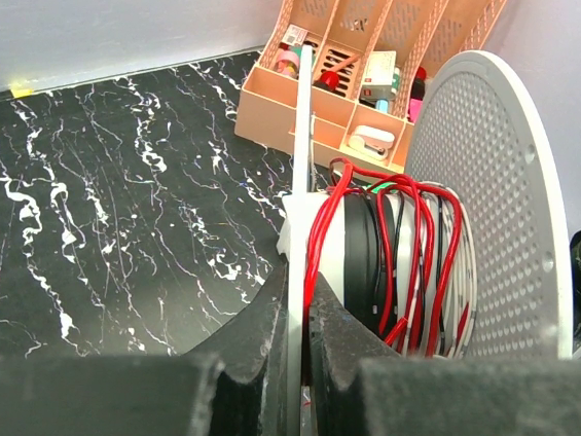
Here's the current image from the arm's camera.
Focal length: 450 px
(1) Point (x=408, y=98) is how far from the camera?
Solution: 75.0 centimetres or so.
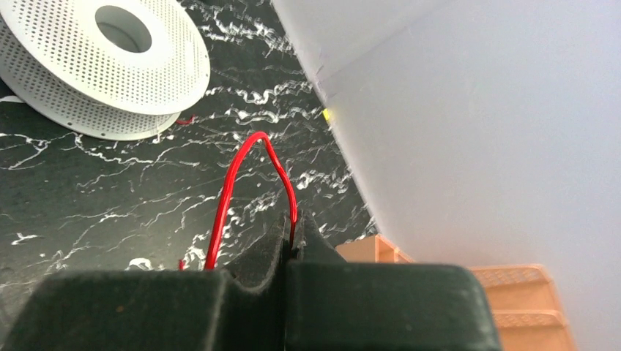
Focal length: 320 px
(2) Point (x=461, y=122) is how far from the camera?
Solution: 61.3 centimetres or so.
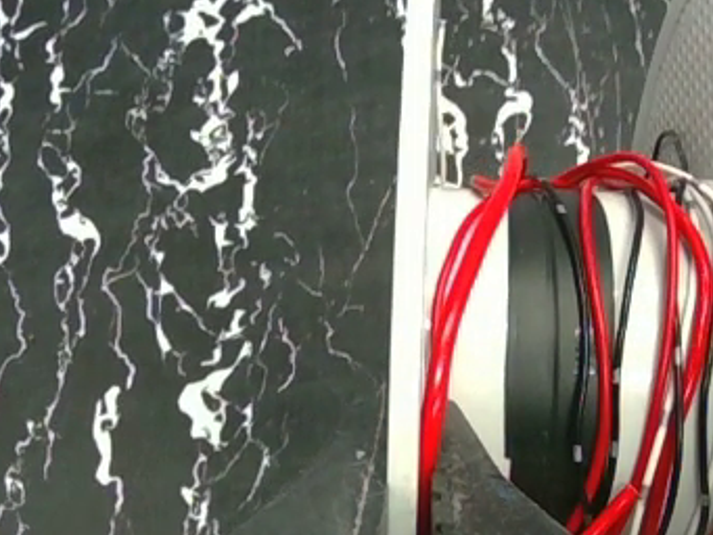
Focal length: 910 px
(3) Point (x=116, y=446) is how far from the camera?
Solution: 47.5 centimetres or so.
